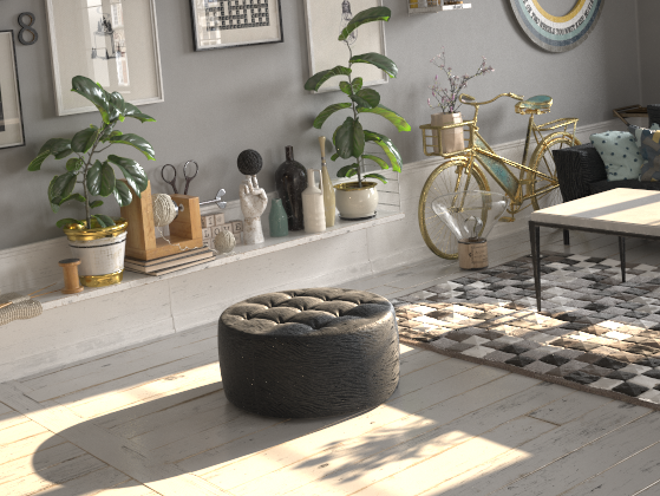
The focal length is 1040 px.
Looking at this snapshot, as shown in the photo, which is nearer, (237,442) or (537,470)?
(537,470)

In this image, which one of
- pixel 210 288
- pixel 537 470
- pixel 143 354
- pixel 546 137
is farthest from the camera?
pixel 546 137

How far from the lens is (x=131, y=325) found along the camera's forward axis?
16.9 ft

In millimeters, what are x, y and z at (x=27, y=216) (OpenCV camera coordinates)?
(-1382, -137, 4701)

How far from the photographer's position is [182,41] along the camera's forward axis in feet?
16.9

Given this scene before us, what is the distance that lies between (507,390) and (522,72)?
10.5 feet

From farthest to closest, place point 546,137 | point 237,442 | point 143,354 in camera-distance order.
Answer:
point 546,137 > point 143,354 > point 237,442

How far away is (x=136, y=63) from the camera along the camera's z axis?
496 cm

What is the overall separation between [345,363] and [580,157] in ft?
9.59

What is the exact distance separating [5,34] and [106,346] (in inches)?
61.9

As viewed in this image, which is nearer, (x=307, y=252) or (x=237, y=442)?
(x=237, y=442)

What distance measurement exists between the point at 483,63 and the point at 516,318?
6.13 ft

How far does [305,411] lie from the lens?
4.03 m

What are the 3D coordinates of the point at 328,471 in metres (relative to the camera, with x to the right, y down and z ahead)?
(-0.01, 0.74, 3.63)

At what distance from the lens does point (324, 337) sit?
3.98m

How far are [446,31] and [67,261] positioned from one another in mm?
2964

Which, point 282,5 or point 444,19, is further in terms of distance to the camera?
point 444,19

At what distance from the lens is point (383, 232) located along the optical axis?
6234 mm

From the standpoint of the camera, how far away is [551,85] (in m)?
7.15

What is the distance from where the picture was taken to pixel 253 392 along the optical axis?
4078 mm

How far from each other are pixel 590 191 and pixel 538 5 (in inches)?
53.7

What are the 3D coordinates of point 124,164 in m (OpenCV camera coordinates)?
(-0.93, -0.37, 4.67)

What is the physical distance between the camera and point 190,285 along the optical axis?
5356mm
